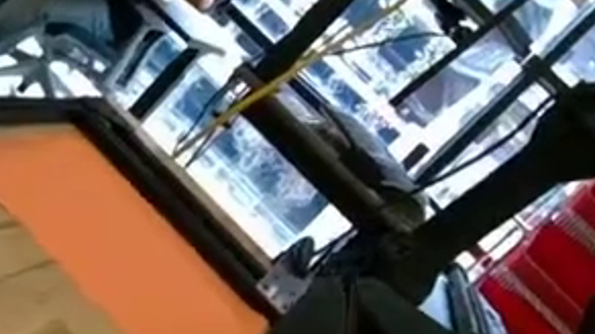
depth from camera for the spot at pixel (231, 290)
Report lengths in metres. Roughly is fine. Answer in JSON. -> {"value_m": 0.72}
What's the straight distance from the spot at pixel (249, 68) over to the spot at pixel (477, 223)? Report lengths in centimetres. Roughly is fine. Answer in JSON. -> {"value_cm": 59}
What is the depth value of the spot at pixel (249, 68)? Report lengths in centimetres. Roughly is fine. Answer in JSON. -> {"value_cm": 115}
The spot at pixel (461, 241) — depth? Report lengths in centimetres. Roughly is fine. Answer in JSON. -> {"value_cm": 69}
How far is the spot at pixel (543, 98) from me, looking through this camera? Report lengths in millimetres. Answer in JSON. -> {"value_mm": 3116}
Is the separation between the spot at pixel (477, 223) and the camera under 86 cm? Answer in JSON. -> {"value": true}
